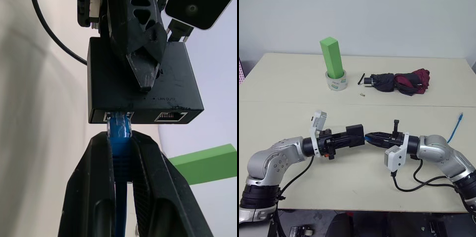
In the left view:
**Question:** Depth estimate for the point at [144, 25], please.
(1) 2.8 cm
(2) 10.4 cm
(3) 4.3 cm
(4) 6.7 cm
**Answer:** 2

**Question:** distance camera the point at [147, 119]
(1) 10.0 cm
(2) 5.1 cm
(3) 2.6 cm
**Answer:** 1

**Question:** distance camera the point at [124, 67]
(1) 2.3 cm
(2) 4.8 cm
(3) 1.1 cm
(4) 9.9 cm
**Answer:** 4

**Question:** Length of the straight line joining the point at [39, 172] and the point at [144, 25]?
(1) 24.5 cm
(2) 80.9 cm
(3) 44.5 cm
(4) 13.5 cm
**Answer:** 4

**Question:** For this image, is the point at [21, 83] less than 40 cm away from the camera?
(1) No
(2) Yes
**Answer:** 2

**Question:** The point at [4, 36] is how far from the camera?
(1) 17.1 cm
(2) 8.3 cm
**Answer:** 1

